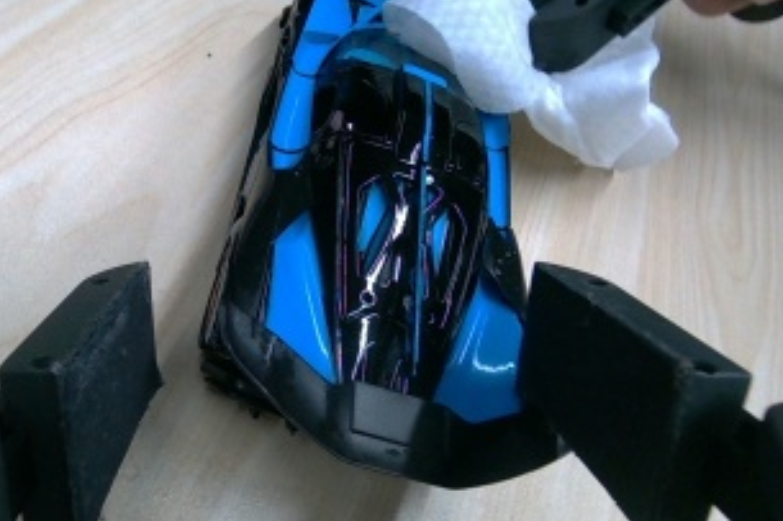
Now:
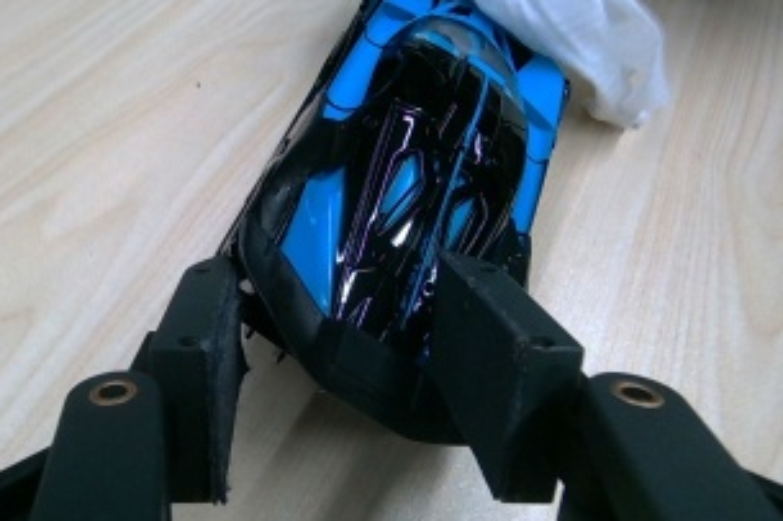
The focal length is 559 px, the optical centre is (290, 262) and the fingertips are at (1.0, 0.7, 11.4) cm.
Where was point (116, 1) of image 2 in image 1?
out of view
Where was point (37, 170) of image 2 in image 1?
[16, 142]
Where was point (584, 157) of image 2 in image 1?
[584, 193]
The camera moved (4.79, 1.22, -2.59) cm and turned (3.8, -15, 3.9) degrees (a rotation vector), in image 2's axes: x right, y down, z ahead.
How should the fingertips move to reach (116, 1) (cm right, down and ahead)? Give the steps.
In image 1: out of view, so can't triangulate
Depth ≈ 21.9 cm
Right of the camera = (x - centre x) · depth / focal length = (116 - 290) · 21.9 / 559 = -6.8 cm
Down from the camera = (y - centre y) · depth / focal length = (1 - 262) · 21.9 / 559 = -10.2 cm
Offset = (right, down, depth) - fingertips = (-6.8, -10.2, 21.9) - (1.0, 0.7, 11.4) = (-7.8, -10.9, 10.5) cm
Between the fingers? no
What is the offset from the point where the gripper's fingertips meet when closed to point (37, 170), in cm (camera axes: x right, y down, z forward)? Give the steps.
In image 1: (16, 142)
Lens distortion: small
Without the rotation = (16, 142) rotated by (-3.8, 15, -3.9) degrees = (177, 201)
Parallax in x = 177 - 37 = 140 px
Pixels from centre = 177 - 290 = -113 px
Depth = (focal length · move right - pixels from centre · move ahead) / parallax = (559 · 4.79 - (-113) · (-2.59)) / 140 = (2677.61 - 292.67) / 140 = 2384.94 / 140 = 17.0 cm
Right of the camera = (x - centre x) · depth / focal length = (37 - 290) · 17.0 / 559 = -7.7 cm
Down from the camera = (y - centre y) · depth / focal length = (170 - 262) · 17.0 / 559 = -2.8 cm
Offset = (right, down, depth) - fingertips = (-7.7, -2.8, 17.0) - (1.0, 0.7, 11.4) = (-8.7, -3.5, 5.6) cm
Between the fingers? no
